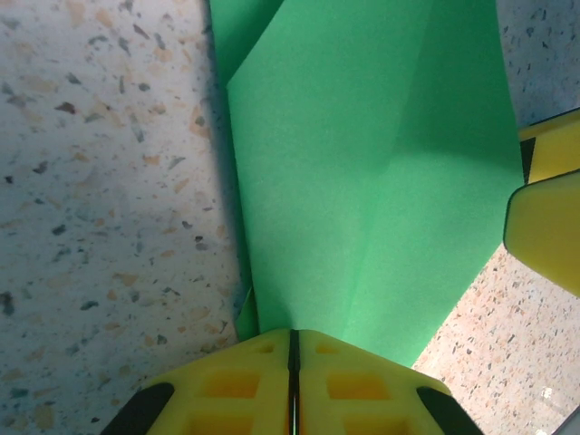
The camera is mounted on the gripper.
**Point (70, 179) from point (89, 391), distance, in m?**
0.043

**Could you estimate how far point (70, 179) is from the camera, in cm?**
6.2

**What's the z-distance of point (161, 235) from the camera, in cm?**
7.3

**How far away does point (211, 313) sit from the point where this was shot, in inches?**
3.2

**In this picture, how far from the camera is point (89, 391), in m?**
0.071

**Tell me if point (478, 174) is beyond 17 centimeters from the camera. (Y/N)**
N

